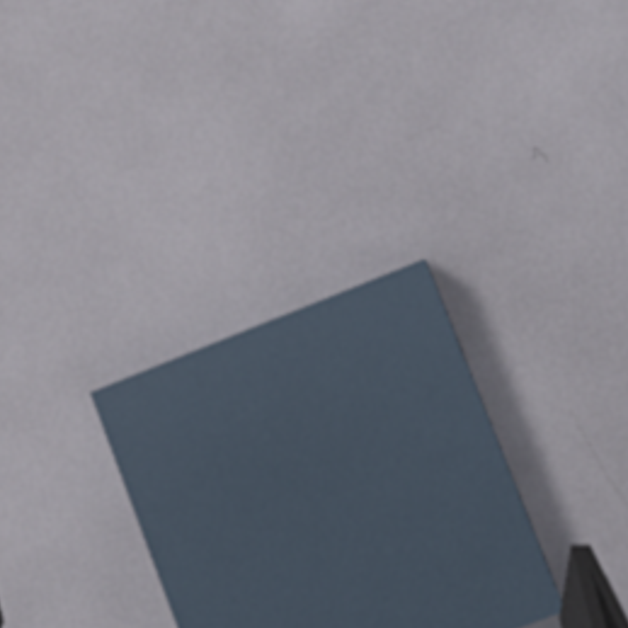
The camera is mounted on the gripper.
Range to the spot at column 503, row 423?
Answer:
160 mm
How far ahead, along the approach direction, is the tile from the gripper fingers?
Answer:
23 mm
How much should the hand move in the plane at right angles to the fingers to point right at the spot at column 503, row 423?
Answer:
34 mm to the right / 1 mm up
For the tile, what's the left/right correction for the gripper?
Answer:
5 mm to the right
